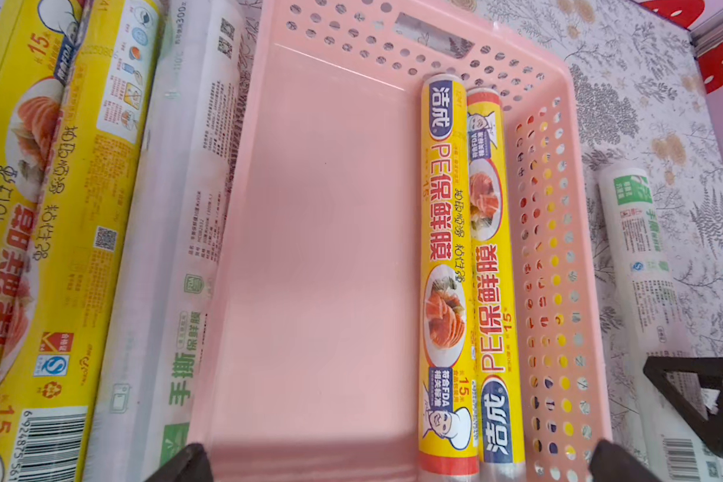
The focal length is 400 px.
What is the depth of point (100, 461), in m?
0.18
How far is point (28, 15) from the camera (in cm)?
21.3
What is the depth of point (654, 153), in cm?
51.2
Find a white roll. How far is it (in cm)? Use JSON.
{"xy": [683, 464], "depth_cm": 34.0}
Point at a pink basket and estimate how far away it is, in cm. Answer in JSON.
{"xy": [306, 407], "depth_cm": 25.6}
